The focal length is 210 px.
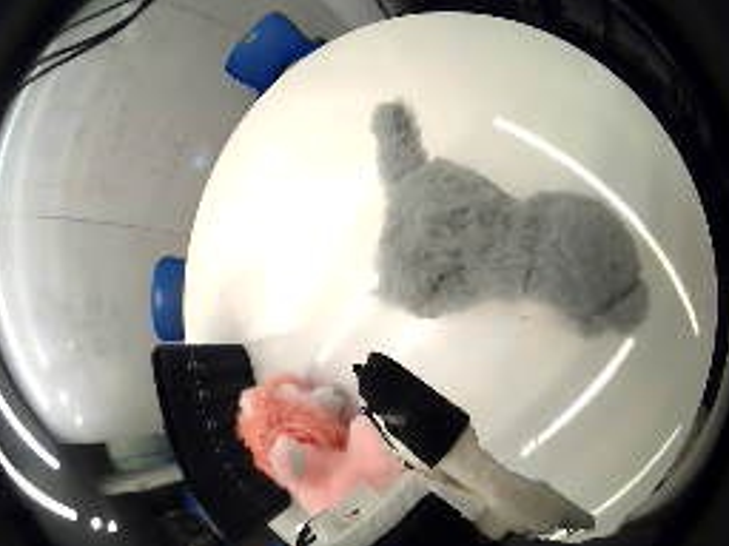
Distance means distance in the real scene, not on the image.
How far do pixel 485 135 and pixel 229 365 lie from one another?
16.13 inches

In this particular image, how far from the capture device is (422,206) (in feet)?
0.277

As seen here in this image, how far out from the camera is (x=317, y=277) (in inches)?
8.98

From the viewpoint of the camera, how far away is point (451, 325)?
15.0 cm

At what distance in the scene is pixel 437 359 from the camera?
0.153m

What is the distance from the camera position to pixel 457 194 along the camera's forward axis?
8.1 cm

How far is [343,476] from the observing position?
0.324 ft

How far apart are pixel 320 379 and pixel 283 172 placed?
28.6cm

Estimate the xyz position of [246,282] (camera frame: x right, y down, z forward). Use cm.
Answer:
(-19.2, 1.4, 31.8)

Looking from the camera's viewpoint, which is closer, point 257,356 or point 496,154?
point 496,154

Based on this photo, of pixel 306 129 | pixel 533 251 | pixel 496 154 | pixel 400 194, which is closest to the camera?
pixel 533 251

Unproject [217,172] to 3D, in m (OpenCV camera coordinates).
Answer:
(-0.398, -0.286, 0.481)

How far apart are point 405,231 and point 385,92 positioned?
21.7 cm

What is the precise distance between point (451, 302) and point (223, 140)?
72.31 inches

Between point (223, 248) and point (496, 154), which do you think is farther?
point (223, 248)

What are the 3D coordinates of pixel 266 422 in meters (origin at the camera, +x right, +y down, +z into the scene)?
(-0.077, 0.117, 0.134)

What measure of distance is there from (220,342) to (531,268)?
49.2 centimetres

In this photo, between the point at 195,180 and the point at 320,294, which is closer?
the point at 320,294

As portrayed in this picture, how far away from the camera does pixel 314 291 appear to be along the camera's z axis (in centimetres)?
22.9

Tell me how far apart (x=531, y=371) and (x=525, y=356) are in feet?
0.038

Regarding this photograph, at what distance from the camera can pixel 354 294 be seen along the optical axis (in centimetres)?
20.0

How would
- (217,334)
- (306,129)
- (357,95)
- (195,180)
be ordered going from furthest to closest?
1. (195,180)
2. (217,334)
3. (306,129)
4. (357,95)

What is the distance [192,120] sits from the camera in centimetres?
98.2
